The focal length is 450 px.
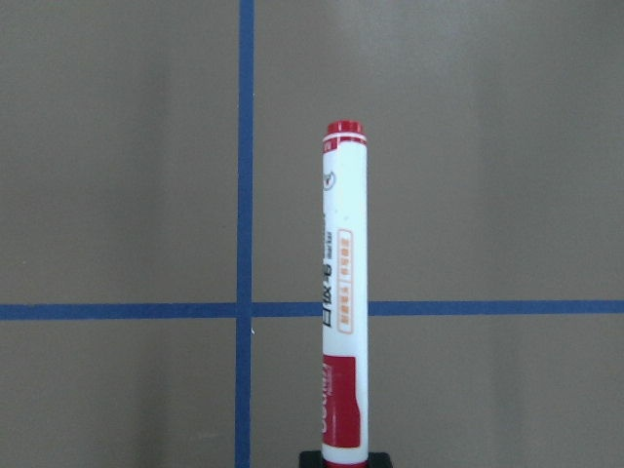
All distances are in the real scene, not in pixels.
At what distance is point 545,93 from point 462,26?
87 mm

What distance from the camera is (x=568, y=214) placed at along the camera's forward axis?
36.4 centimetres

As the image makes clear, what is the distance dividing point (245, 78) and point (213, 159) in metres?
0.066

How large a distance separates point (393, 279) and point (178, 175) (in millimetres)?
176

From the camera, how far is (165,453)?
12.31 inches

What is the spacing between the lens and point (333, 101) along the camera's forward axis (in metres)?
0.344

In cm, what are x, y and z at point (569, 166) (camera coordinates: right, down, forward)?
(20.9, -5.7, 36.7)

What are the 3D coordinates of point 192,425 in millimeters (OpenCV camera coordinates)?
(-84, 133, 316)

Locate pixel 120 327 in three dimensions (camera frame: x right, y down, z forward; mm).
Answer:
(-133, 63, 314)

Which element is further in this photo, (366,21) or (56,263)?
(366,21)

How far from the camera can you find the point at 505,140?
1.183 ft

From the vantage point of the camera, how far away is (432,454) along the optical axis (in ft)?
1.104

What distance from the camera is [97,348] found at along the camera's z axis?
1.022 feet

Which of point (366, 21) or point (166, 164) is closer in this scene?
point (166, 164)

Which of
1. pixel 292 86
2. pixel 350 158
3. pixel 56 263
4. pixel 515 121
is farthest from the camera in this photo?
pixel 515 121

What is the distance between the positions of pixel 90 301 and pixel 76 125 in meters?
0.124

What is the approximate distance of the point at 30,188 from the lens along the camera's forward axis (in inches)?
12.29

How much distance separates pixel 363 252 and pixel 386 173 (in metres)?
0.219

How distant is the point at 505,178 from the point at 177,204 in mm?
253

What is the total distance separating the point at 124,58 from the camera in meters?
0.326

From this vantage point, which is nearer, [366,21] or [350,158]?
[350,158]

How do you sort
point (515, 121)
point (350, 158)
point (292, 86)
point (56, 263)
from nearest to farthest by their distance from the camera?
1. point (350, 158)
2. point (56, 263)
3. point (292, 86)
4. point (515, 121)

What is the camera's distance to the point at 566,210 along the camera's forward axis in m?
0.364
